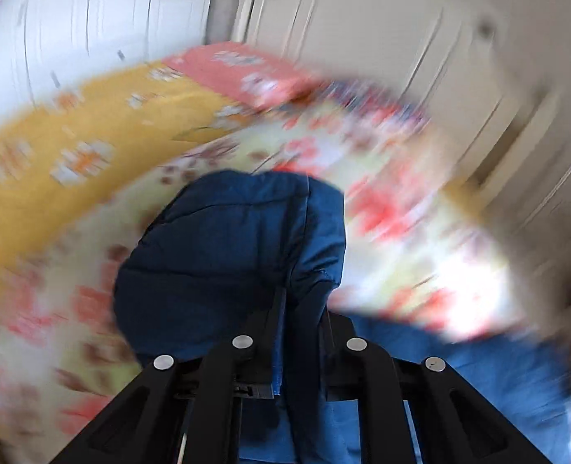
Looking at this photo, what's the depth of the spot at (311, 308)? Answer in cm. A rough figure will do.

roughly 11 cm

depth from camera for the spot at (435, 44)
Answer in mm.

roughly 569 mm

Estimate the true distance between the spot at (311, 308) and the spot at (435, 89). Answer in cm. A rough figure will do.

roughly 92 cm

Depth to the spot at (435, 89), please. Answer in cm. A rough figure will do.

roughly 67 cm

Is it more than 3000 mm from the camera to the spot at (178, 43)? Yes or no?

no

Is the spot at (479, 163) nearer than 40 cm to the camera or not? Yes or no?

no

